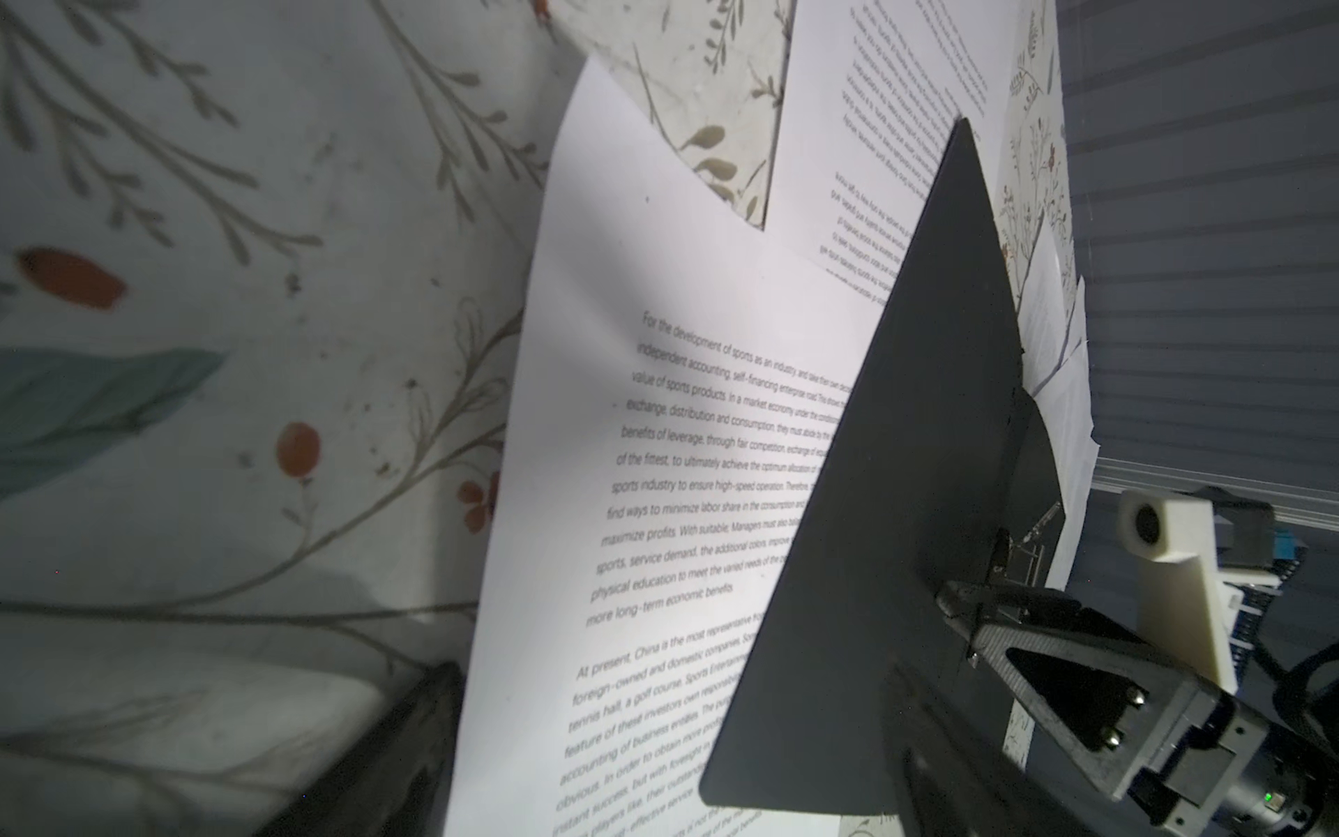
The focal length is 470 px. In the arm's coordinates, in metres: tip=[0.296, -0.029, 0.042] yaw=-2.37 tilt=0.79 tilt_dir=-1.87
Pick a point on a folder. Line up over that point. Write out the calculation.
Folder: pixel (904, 507)
Going straight down, the gripper lands at: (583, 626)
Gap right in the picture ≈ 0.192 m
Gap up in the picture ≈ -0.010 m (as if seen from straight overhead; perspective puts the point's pixel above the landing spot)
Picture right, in the arm's axes = (cos(yaw), sin(yaw)) = (cos(-2.37), sin(-2.37)) = (-0.717, -0.697)
Picture up, in the arm's axes = (-sin(yaw), cos(yaw)) = (0.697, -0.717)
Move = gap right × picture right + gap up × picture up = 0.192 × (-0.717, -0.697) + (-0.010) × (0.697, -0.717) = (-0.145, -0.127) m
New position = tip + move = (0.296, -0.029) + (-0.145, -0.127) = (0.151, -0.156) m
Length of the move = √((-0.145)² + (-0.127)²) = 0.193 m
Lined up before the move (within 0.02 m)? 0.193 ≥ 0.02, so no
